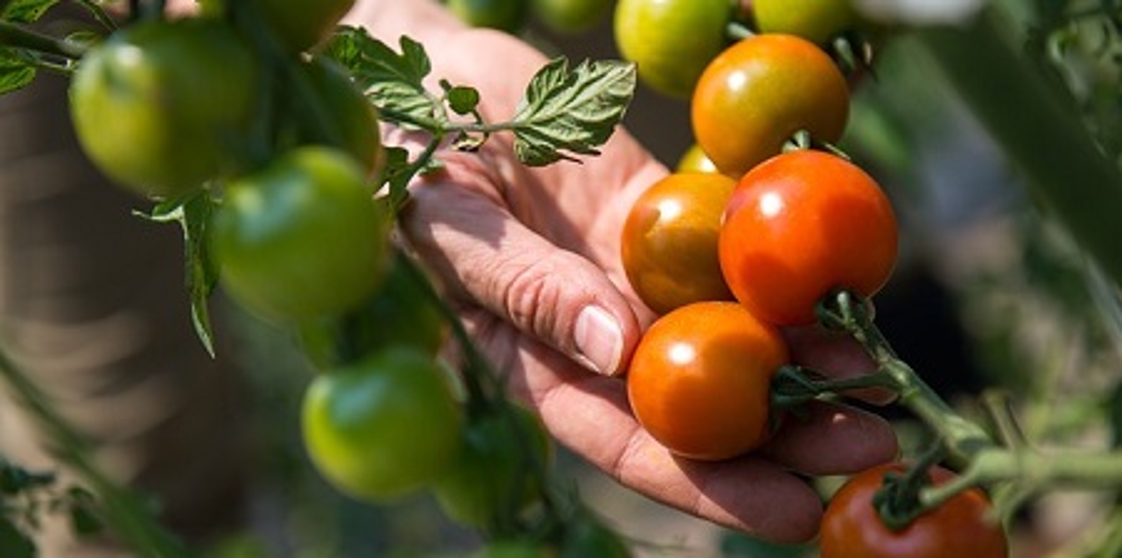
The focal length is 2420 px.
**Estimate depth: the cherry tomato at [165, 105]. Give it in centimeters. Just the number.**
45.4

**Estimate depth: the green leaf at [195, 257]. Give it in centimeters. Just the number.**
57.7

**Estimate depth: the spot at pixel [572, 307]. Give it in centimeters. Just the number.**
70.6

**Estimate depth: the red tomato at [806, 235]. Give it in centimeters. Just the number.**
63.5

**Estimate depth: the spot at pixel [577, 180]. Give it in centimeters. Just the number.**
89.1

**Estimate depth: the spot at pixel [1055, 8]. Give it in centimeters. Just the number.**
68.6

